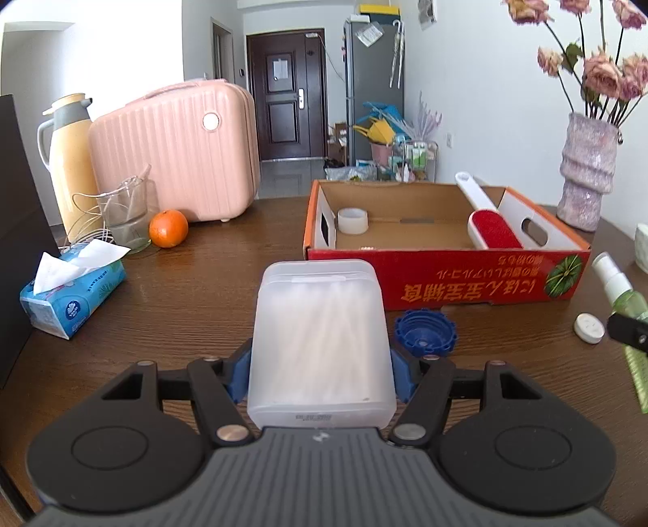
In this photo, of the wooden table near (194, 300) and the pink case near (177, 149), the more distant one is the pink case.
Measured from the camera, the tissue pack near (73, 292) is 263 millimeters away.
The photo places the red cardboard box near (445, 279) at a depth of 269 millimeters.
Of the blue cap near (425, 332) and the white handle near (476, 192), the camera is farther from the white handle.
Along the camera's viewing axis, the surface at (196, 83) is 440 millimeters out.
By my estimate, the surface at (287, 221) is 497 millimeters from the camera.
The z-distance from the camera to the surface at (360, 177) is 2622 millimeters.
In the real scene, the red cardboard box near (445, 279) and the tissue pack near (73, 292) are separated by 406 millimeters, point to point.
